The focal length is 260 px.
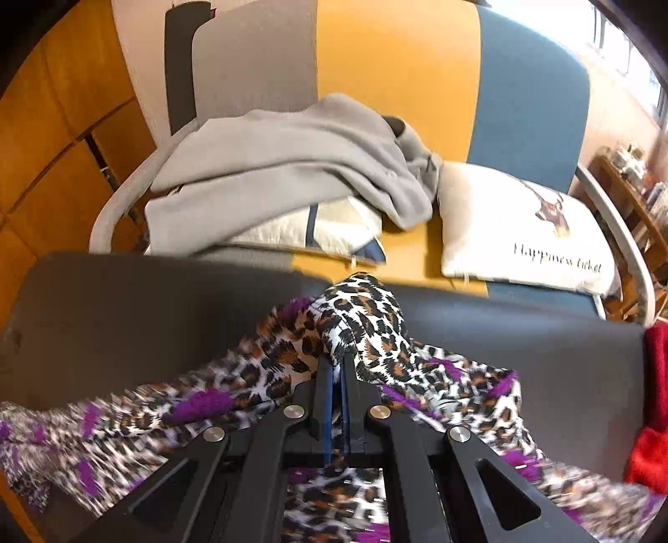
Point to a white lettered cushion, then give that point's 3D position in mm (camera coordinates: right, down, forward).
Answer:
[522,238], at (342, -100, 368)

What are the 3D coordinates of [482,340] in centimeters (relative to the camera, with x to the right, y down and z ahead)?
(13.1, 4.1, 19.7)

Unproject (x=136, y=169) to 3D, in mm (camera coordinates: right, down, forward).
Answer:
(-483, -307, 446)

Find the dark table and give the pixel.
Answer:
[125, 318]

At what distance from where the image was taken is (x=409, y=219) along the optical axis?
1.560ft

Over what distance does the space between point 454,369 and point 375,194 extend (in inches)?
13.82

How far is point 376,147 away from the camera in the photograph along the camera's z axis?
0.43 meters

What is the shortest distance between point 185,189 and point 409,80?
53.3 cm

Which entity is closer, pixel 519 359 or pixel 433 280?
pixel 519 359

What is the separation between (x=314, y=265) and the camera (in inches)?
17.10

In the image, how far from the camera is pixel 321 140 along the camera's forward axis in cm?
42.0

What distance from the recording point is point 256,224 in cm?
42.5

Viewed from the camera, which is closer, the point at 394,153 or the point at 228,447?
the point at 228,447

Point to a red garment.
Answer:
(651, 418)

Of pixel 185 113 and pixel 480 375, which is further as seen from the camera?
pixel 185 113

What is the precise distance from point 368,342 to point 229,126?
1.957 feet

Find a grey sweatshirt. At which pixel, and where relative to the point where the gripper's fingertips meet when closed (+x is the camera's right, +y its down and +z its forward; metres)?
(292, 163), offset (-0.072, -0.267, 0.284)

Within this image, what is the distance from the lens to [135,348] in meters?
0.21

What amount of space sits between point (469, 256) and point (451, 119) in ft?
1.14

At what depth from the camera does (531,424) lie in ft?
0.51

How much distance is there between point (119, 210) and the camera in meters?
0.40
